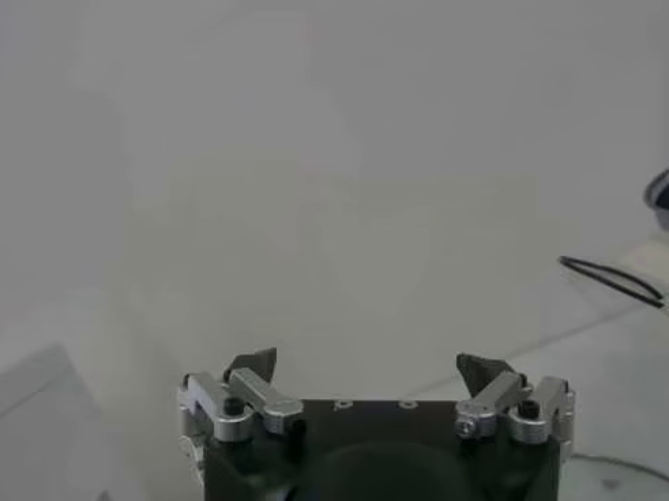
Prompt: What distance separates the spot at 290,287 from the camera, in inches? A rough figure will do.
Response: About 26 in.

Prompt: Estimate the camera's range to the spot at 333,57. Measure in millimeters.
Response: About 593 mm.

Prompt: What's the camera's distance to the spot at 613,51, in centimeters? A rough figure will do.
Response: About 56 cm.

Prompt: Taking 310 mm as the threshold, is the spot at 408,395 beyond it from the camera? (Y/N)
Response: Y.

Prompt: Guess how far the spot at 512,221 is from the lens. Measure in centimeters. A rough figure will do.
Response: About 62 cm.

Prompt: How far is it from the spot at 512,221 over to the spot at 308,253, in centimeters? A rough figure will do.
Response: About 29 cm.

